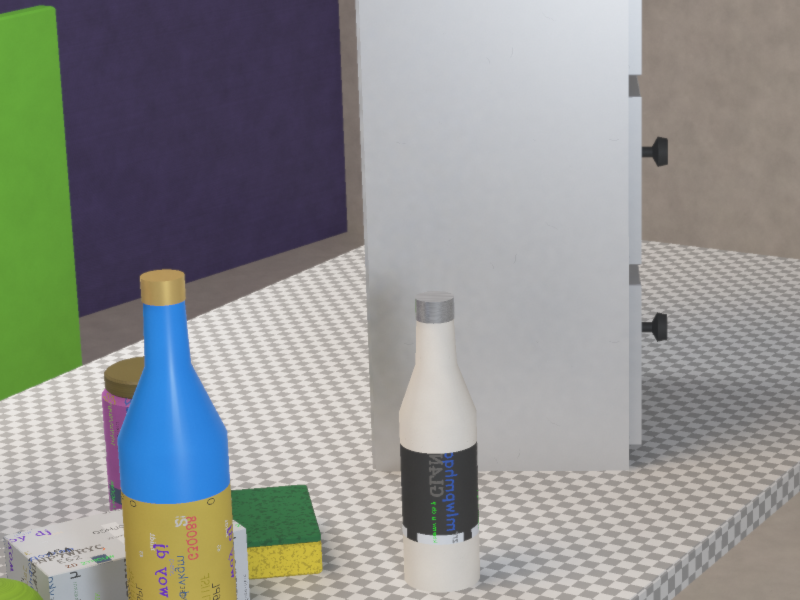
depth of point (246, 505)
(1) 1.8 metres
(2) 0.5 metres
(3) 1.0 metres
1
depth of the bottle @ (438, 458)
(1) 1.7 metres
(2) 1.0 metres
1
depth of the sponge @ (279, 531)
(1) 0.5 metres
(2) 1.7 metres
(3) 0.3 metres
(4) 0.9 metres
2
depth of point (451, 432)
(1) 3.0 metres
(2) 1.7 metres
2
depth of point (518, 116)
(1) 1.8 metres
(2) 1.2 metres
1
